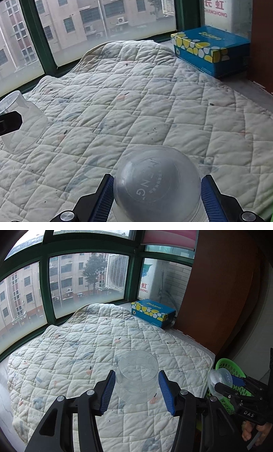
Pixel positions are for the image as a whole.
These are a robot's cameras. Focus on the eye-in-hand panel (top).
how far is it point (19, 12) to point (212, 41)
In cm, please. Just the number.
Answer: 69.5
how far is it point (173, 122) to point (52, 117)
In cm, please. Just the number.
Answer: 33.0
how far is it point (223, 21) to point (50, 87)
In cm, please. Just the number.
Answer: 89.6
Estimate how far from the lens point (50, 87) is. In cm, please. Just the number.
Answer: 61.9
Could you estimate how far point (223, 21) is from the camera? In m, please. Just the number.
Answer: 0.891
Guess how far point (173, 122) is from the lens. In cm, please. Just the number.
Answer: 38.0
